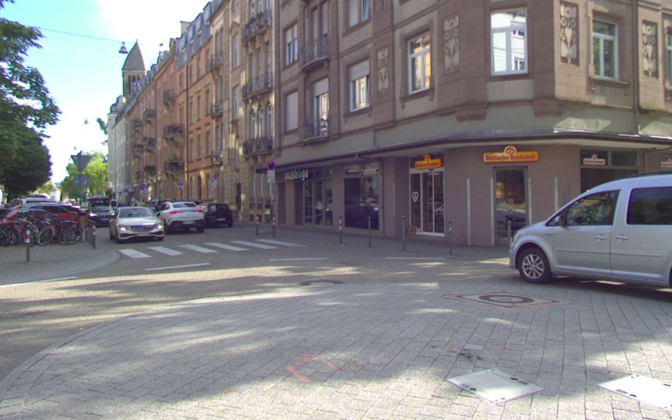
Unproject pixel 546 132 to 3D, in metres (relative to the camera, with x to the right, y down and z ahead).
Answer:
(5.71, -2.05, 14.56)

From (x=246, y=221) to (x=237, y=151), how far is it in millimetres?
5674

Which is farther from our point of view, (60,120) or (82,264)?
(60,120)

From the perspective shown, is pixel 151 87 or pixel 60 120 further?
pixel 151 87

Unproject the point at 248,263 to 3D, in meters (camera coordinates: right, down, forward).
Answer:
(-2.07, 1.24, 12.68)

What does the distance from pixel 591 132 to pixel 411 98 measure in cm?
639

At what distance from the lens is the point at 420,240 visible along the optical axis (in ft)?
58.8

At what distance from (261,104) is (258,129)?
168 cm

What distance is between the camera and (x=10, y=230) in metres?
19.5

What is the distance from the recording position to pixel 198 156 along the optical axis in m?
46.4

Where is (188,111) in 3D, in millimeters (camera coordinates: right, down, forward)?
(-13584, -8832, 48818)

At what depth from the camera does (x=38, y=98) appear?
51.2ft

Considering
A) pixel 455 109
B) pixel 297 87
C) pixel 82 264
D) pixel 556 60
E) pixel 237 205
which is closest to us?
pixel 82 264

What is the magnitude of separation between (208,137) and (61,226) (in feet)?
79.7

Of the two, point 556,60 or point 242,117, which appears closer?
point 556,60

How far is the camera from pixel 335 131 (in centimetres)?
2379

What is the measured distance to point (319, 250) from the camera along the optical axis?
15.9 meters

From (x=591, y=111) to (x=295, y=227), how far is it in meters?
15.5

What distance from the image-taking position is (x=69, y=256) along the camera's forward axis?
50.6 feet

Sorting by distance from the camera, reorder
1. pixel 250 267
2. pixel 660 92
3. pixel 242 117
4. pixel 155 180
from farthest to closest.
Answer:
pixel 155 180, pixel 242 117, pixel 660 92, pixel 250 267

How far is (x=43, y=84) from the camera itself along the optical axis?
1600 cm

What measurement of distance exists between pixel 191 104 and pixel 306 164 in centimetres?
2713

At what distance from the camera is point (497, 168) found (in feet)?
54.0
